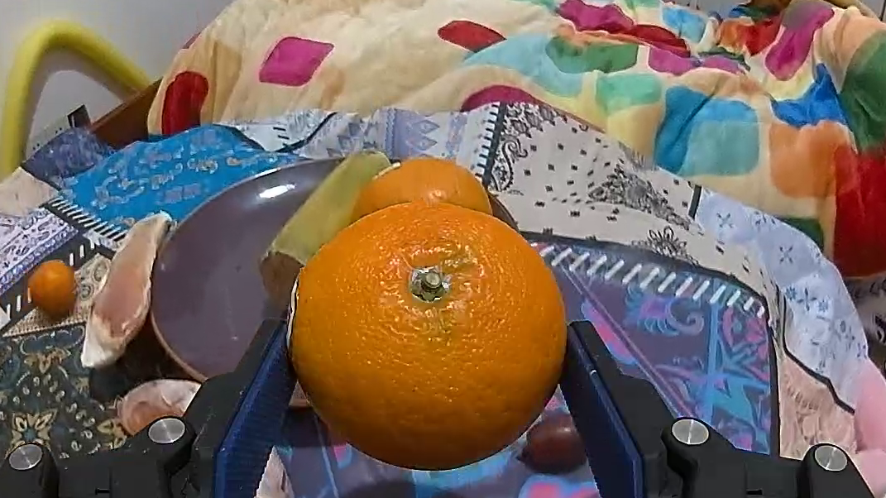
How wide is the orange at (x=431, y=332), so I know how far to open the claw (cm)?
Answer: ~5.7 centimeters
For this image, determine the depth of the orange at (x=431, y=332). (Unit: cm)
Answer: ~9.2 centimeters
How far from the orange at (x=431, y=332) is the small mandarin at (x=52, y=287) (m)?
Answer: ~0.266 meters
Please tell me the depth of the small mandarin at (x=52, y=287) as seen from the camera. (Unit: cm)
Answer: ~24.0 centimeters
